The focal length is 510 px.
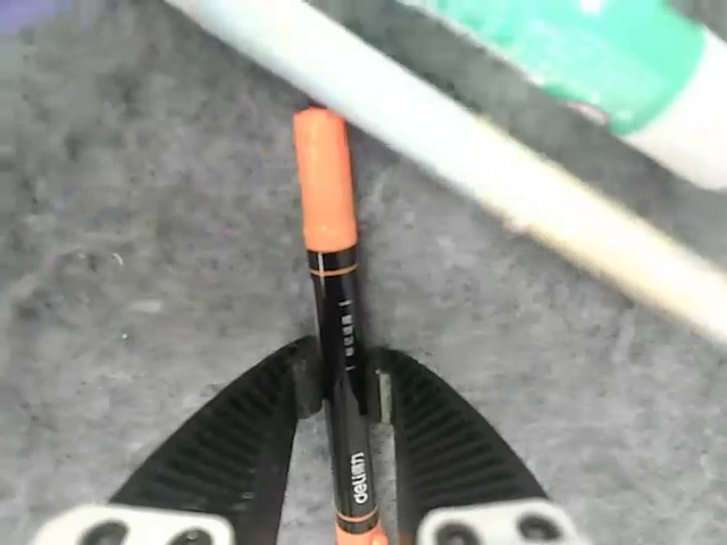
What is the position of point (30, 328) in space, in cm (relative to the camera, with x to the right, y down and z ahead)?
(-8.1, 1.5, 12.7)

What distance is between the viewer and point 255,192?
4.41 inches

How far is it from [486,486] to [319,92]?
76mm

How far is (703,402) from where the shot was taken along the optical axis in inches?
5.24

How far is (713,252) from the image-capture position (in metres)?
0.116

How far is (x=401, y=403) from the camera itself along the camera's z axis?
4.16 inches

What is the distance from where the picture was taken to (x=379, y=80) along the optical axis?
95 millimetres

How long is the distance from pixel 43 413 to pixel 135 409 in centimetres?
2.5

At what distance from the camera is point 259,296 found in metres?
0.122

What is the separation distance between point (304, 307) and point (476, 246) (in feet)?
0.140

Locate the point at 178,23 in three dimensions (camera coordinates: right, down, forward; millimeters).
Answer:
(-35, -48, 100)

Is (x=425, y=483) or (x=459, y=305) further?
(x=459, y=305)

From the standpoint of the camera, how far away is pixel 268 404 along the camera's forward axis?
10.3 cm

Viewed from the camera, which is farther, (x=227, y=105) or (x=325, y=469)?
(x=325, y=469)

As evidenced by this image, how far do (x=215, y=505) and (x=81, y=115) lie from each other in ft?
0.267

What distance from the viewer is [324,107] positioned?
104 millimetres

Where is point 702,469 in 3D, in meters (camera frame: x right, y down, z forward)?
(0.096, 0.056, 0.143)

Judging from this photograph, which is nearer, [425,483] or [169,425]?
[425,483]

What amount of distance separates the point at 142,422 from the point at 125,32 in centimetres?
9.5

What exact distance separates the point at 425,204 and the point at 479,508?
0.061 m

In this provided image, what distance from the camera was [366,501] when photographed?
0.133 metres
